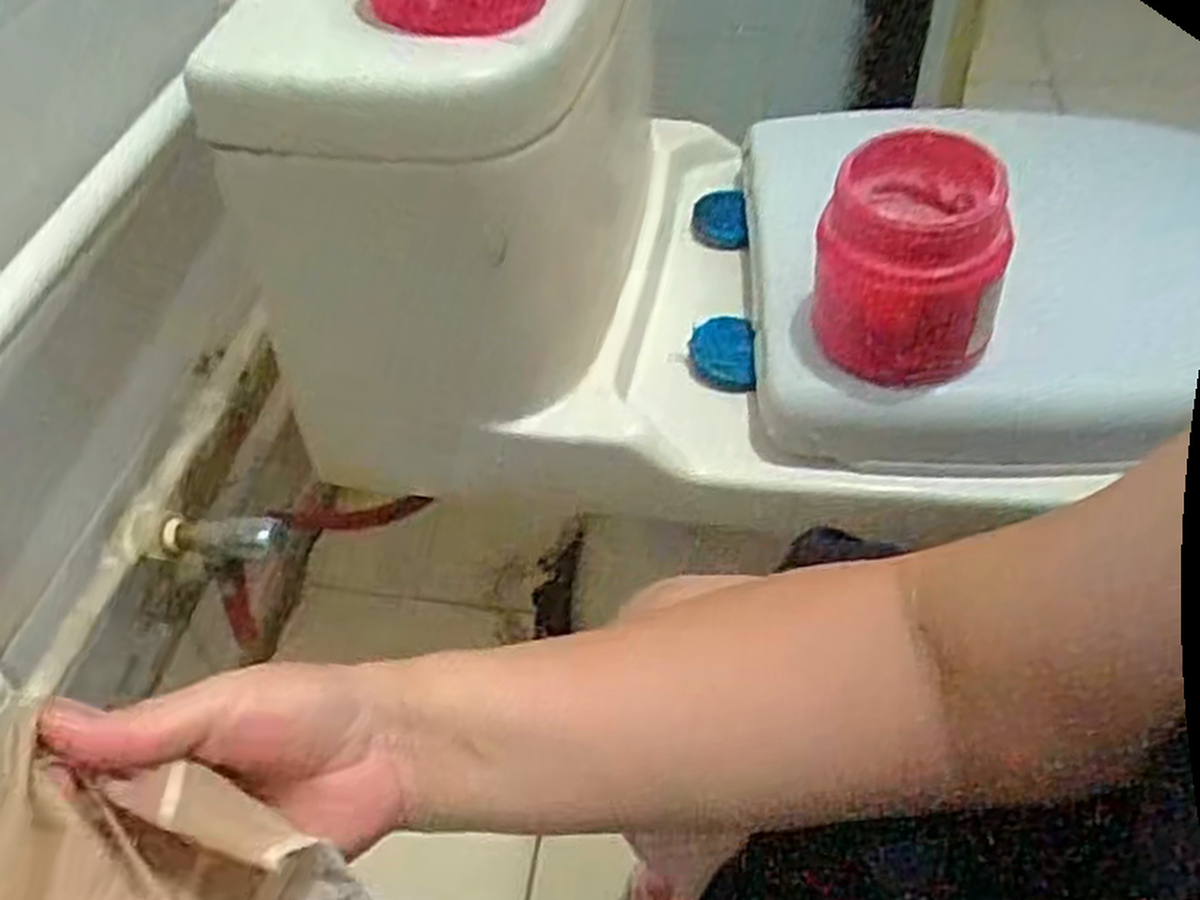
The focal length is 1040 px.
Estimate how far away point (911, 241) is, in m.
0.538
